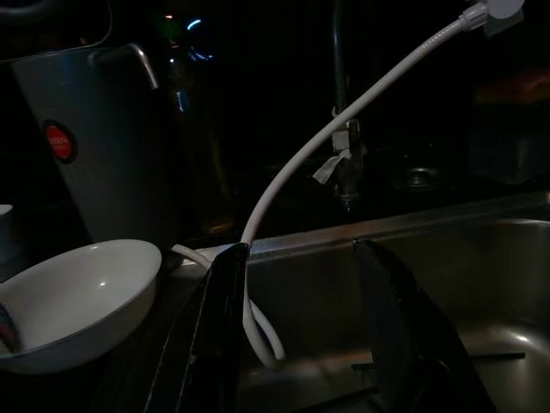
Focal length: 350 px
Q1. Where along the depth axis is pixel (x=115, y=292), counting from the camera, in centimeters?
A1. 36.8 cm

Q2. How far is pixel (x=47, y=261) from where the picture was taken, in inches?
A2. 14.9 in

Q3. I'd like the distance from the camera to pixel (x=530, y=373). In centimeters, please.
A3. 46.8 cm

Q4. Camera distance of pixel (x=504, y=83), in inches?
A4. 18.8 in

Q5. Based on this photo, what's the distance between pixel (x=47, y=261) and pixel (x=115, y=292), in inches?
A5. 3.3 in

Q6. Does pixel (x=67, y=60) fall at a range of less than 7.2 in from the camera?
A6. no

